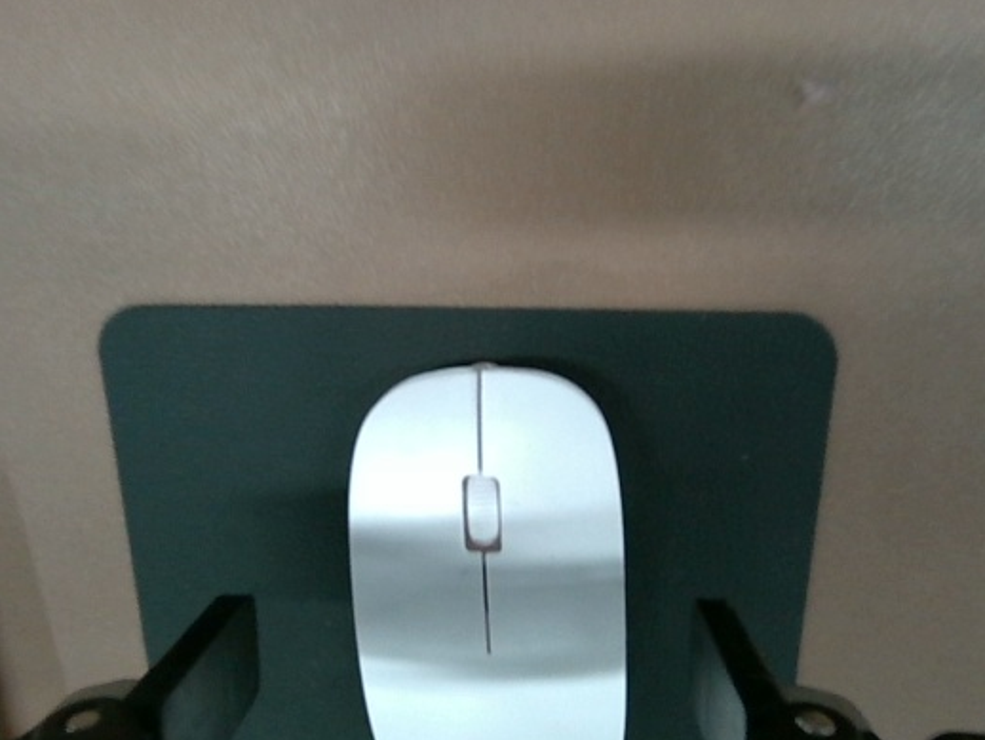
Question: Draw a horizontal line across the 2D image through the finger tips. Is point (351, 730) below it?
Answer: Yes

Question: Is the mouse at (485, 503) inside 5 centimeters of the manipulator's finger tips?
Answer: Yes

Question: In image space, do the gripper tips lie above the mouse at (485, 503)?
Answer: No

